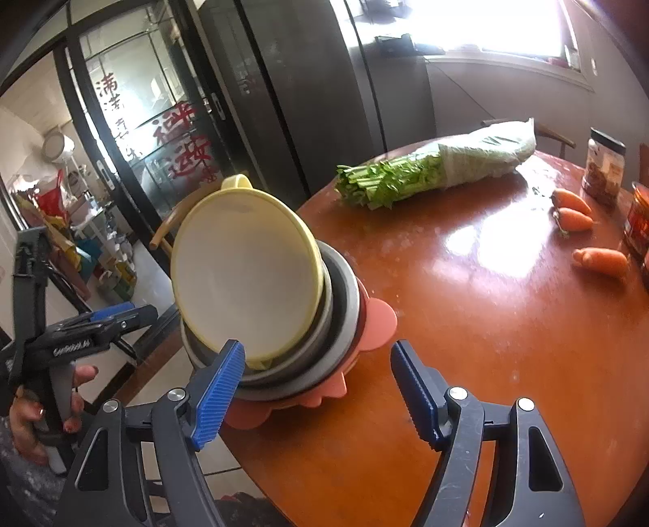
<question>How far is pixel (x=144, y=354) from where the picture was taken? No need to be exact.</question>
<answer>135 centimetres</answer>
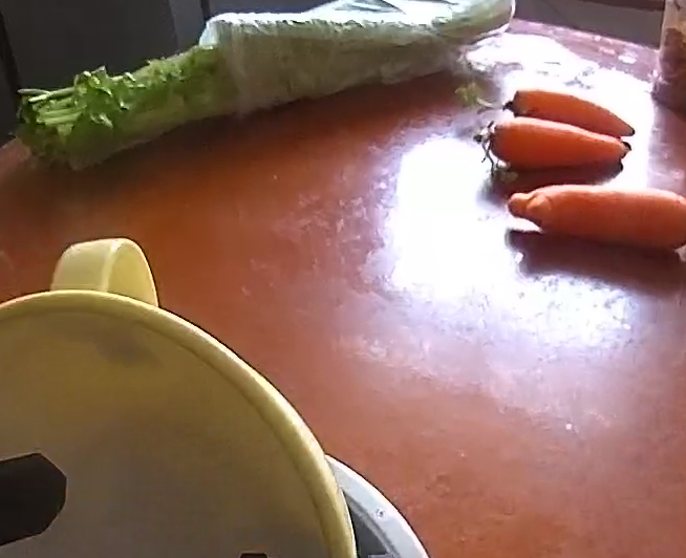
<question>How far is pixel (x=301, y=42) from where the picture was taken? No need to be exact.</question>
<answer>45 centimetres</answer>
